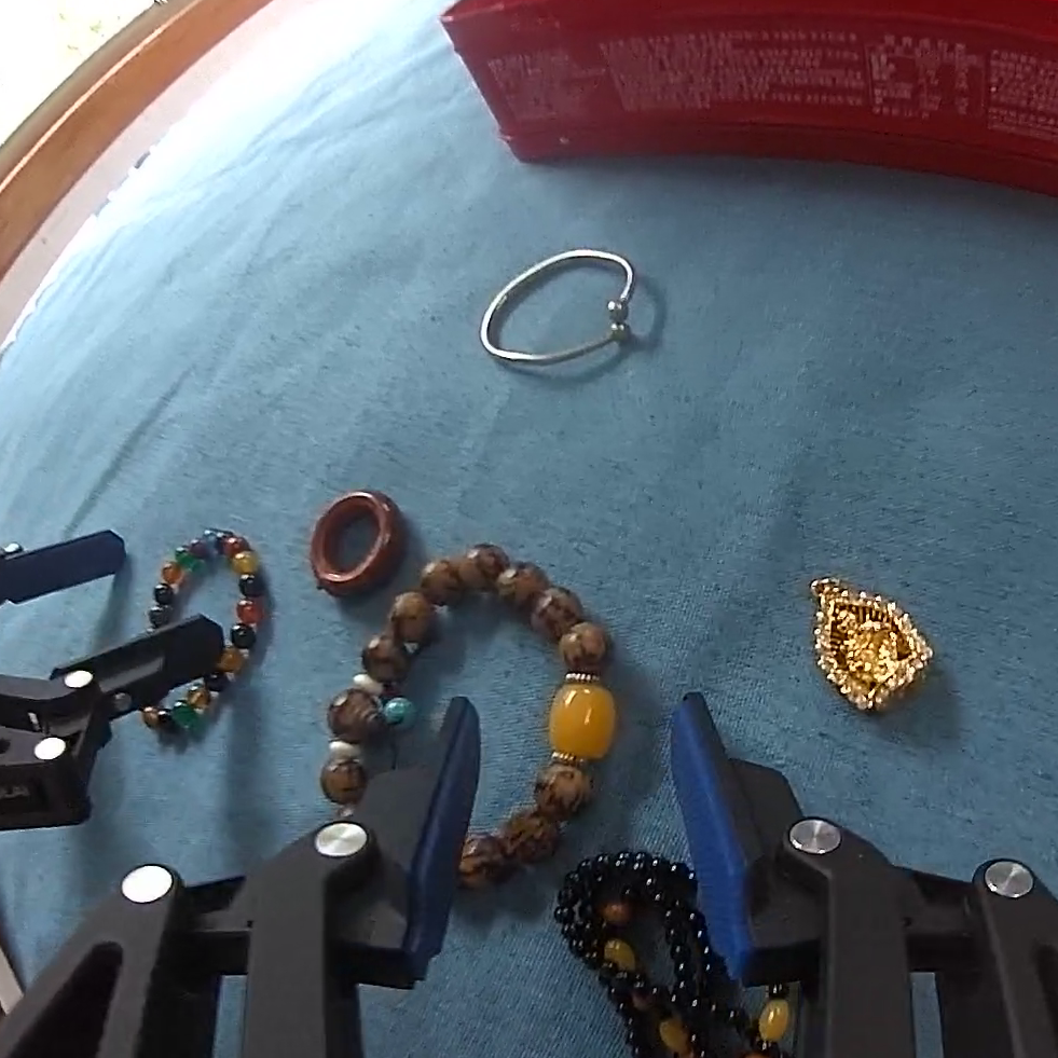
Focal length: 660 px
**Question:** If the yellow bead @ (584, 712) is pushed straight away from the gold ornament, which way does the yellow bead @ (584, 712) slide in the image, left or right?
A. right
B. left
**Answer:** B

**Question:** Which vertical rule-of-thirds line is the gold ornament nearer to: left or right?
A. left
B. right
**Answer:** B

